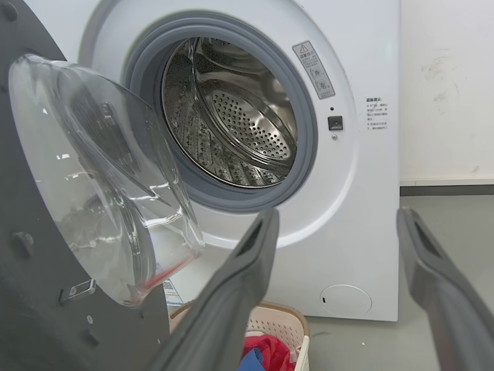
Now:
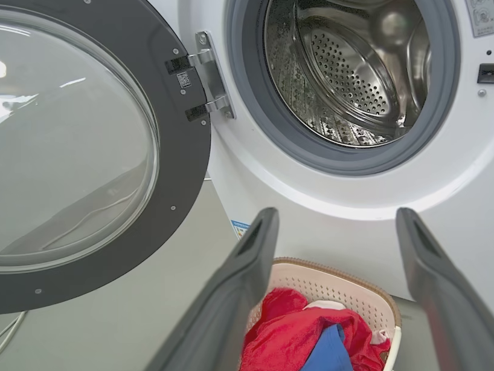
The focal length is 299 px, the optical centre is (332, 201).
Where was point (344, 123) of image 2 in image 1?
[251, 168]
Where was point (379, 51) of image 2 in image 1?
[273, 106]
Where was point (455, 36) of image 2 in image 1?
[307, 99]
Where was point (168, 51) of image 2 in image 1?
hidden
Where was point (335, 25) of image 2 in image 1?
[232, 86]
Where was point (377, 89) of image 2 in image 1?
[277, 137]
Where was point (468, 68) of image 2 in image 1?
[321, 120]
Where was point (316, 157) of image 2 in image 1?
[220, 199]
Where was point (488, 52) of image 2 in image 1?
[331, 109]
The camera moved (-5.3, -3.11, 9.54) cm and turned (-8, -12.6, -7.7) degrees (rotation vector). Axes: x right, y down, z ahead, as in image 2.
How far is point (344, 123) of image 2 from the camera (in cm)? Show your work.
In image 1: (251, 168)
Lens distortion: small
Without the rotation = (251, 168) rotated by (8, 12.6, 7.7) degrees = (325, 120)
Shift in x = 325 - 344 = -19 px
Pixels from centre = 325 - 332 = -7 px
Depth = (focal length · move right - pixels from centre · move ahead) / shift = (299 · (-5.3) - (-7) · 9.54) / (-19) = (-1584.7 - (-66.78)) / (-19) = -1517.92 / (-19) = 79.9 cm
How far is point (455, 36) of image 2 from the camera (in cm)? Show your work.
In image 1: (307, 99)
Lens distortion: small
Without the rotation = (307, 99) rotated by (8, 12.6, 7.7) degrees = (391, 50)
Shift in x = 391 - 455 = -64 px
Pixels from centre = 391 - 332 = 59 px
Depth = (focal length · move right - pixels from centre · move ahead) / shift = (299 · (-5.3) - 59 · 9.54) / (-64) = (-1584.7 - 562.86) / (-64) = -2147.56 / (-64) = 33.6 cm
